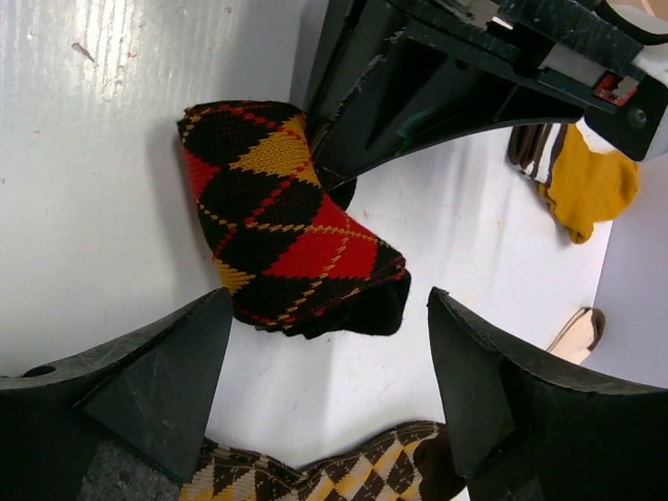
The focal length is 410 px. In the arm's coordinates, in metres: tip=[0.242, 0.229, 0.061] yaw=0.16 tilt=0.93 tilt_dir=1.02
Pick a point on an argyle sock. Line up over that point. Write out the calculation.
Argyle sock: at (305, 270)
Spot straight below the gripper: (327, 299)
Gap right in the image ≈ -0.009 m
Gap up in the image ≈ 0.013 m
Image right, in the arm's axes = (cos(yaw), sin(yaw)) = (cos(0.16), sin(0.16)) = (0.987, 0.159)
Image up, in the arm's axes = (-sin(yaw), cos(yaw)) = (-0.159, 0.987)
Move = gap right × image right + gap up × image up = -0.009 × (0.987, 0.159) + 0.013 × (-0.159, 0.987) = (-0.011, 0.011) m
Goal = tip + move = (0.242, 0.229) + (-0.011, 0.011) = (0.231, 0.240) m
Distance to move = √((-0.011)² + 0.011²) = 0.016 m
Lined up already (within 0.02 m)? 0.016 < 0.02, so yes
